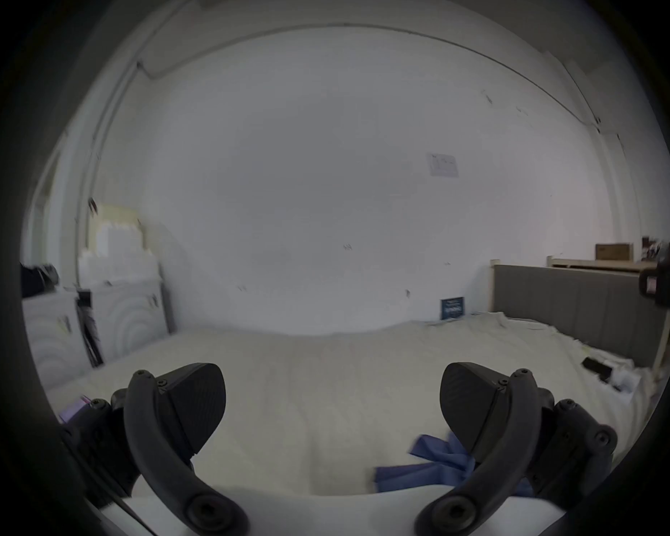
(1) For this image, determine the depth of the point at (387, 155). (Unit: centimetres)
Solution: It's roughly 110.0 cm from the lens.
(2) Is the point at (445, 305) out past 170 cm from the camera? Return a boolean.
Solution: false
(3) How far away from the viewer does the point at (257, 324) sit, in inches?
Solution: Around 45.4 in.
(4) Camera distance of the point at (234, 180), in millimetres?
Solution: 1109 mm.
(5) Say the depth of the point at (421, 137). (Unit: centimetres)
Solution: Looks like 109.0 cm.
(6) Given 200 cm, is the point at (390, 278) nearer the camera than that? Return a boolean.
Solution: true
